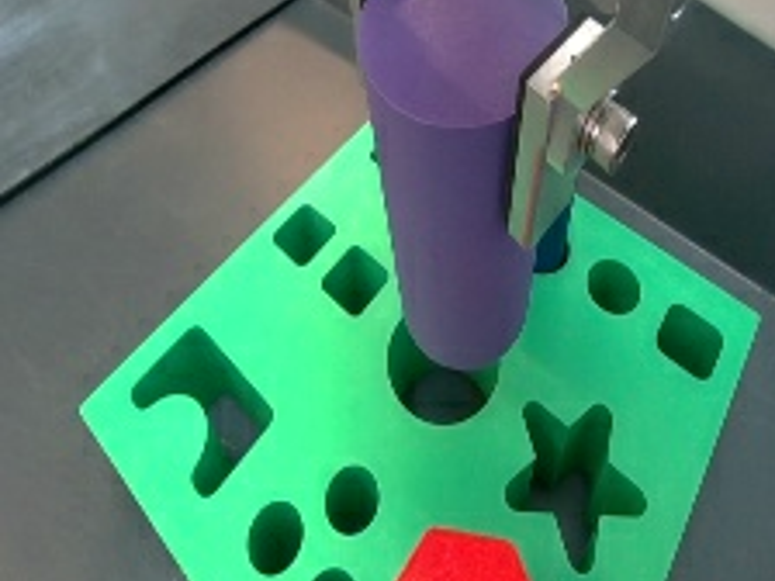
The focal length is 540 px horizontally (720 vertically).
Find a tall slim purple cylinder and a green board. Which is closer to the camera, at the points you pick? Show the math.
Tall slim purple cylinder: pixel (448, 36), depth ≈ 12.8 cm
Green board: pixel (275, 430), depth ≈ 23.4 cm
Depths: 12.8 < 23.4
Closer to the camera: tall slim purple cylinder
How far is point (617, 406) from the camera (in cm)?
23.7
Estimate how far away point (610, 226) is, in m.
0.291
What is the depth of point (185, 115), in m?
0.423
